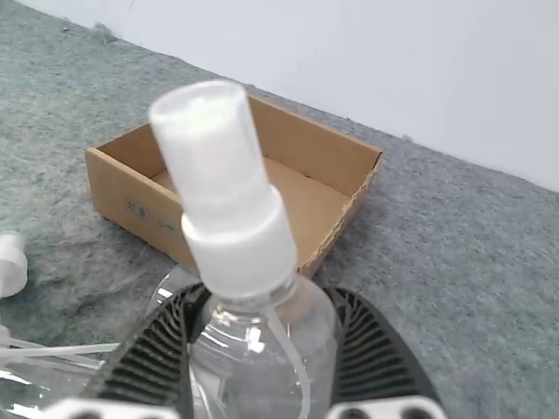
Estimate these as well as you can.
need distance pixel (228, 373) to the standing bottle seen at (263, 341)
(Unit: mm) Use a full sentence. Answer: As the crow flies, pixel (228, 373) to the standing bottle seen at (263, 341) is 12 mm.
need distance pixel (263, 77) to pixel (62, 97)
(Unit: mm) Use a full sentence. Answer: As the crow flies, pixel (263, 77) to pixel (62, 97) is 219 mm.
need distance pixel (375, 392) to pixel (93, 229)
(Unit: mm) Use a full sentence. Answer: As the crow flies, pixel (375, 392) to pixel (93, 229) is 247 mm.
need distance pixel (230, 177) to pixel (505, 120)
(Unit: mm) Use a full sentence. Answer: As the crow flies, pixel (230, 177) to pixel (505, 120) is 415 mm.
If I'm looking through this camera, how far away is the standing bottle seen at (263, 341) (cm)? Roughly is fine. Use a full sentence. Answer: From the lens, the standing bottle seen at (263, 341) is about 10 cm away.
